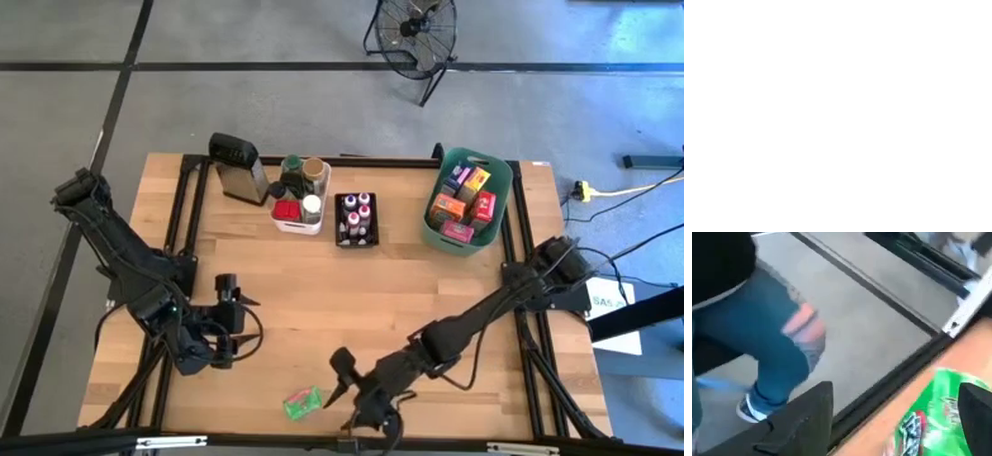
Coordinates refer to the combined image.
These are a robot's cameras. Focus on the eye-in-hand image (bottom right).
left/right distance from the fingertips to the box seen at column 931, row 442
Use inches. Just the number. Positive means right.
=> +0.9
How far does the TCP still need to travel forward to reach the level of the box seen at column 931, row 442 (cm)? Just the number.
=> 3.6
